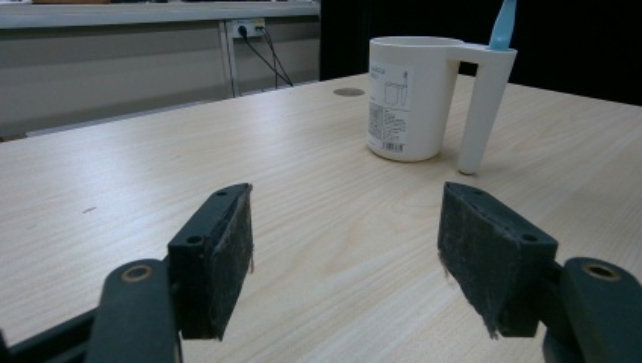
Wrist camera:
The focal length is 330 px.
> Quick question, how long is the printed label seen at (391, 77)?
0.070 m
